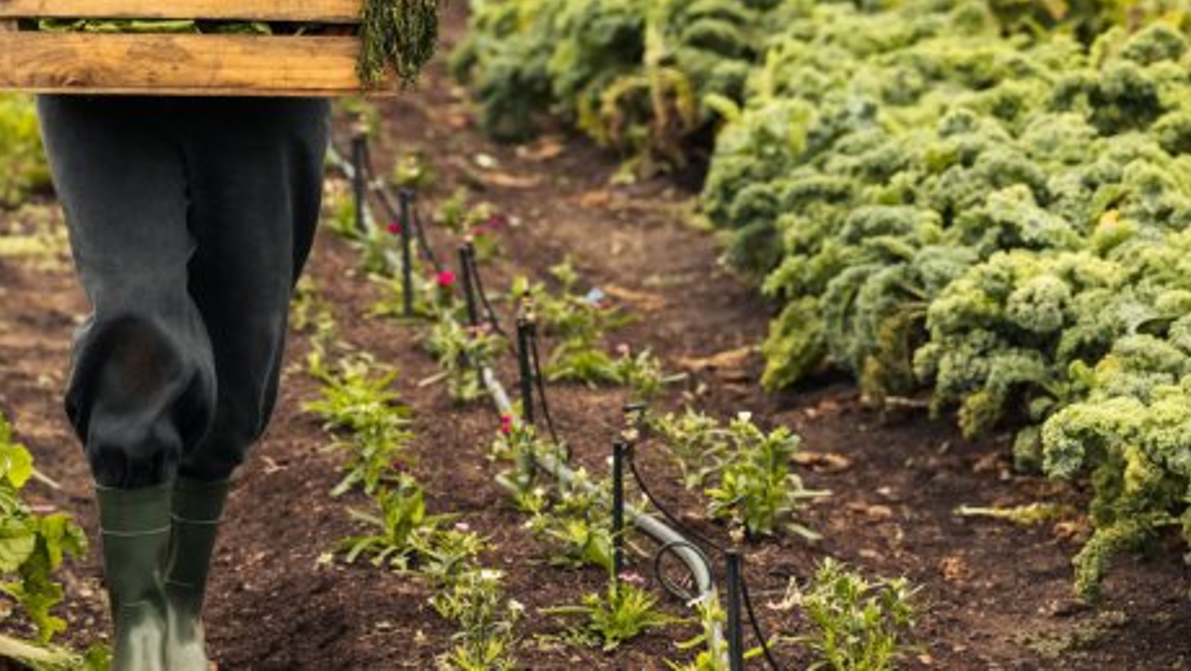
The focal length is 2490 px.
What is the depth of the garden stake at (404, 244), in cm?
600.0
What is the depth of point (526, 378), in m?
4.703
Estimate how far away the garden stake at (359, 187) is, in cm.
689.5
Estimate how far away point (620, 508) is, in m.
4.227
